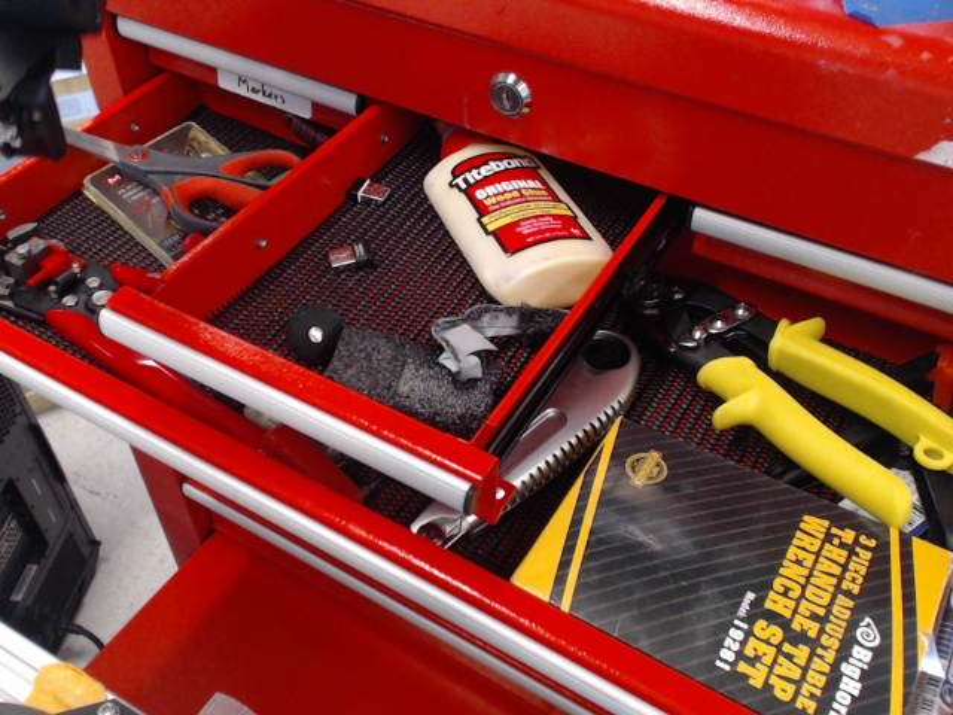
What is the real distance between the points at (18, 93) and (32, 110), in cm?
0.8
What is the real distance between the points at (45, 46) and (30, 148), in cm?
6.0
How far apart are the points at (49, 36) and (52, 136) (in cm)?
4.3
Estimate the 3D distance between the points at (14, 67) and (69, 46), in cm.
8.8
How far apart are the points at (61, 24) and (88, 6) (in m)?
0.016
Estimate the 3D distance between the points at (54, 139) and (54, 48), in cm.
6.9
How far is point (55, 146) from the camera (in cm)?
38.5
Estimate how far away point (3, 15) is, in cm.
34.8
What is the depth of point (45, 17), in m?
0.350
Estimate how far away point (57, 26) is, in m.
0.352
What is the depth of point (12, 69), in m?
0.341
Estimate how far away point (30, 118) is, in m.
0.362
